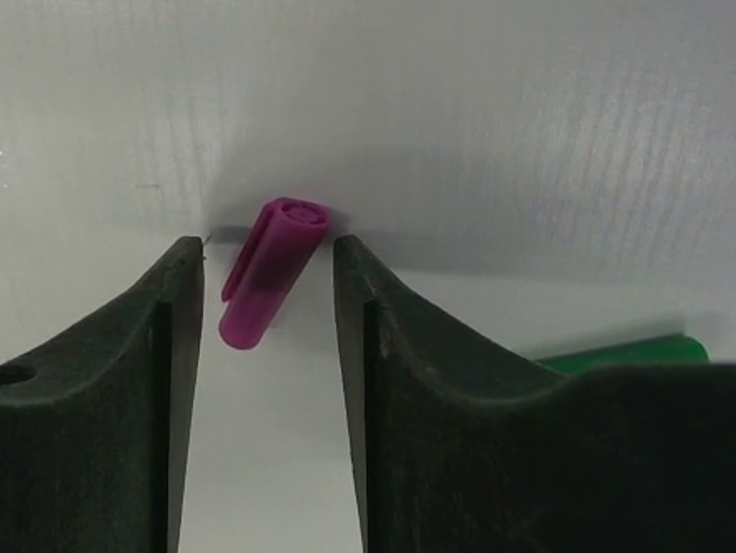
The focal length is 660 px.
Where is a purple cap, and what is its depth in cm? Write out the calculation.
Location: (288, 230)
Edge pixels: (238, 255), (292, 285)
Apparent size = √((292 − 238)² + (285 − 255)²) = 62 px
True size ≈ 1.4 cm
Depth = focal length × true size ÷ apparent size = 660 × 1.4 ÷ 62 = 14.9 cm
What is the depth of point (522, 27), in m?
0.12
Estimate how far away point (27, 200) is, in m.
0.16
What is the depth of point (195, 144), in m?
0.14
